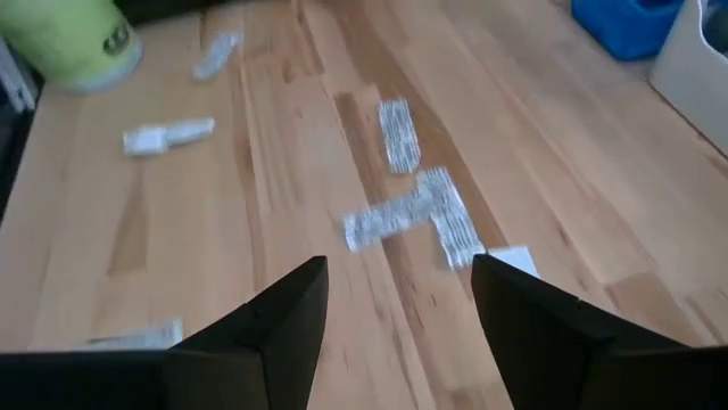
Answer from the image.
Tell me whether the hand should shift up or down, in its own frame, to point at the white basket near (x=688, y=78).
Up
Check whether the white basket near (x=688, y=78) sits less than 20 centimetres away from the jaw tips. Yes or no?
No
